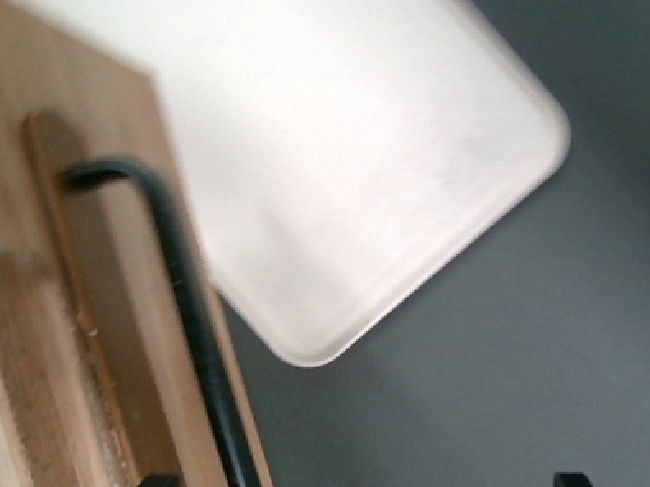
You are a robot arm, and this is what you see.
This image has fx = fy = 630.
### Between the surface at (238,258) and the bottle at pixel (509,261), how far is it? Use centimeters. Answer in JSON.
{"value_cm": null}

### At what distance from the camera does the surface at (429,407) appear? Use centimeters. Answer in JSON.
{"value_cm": 47.2}

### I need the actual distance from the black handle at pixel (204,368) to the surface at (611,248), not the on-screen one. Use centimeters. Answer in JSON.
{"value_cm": 35.1}

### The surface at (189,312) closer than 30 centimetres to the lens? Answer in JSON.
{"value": true}

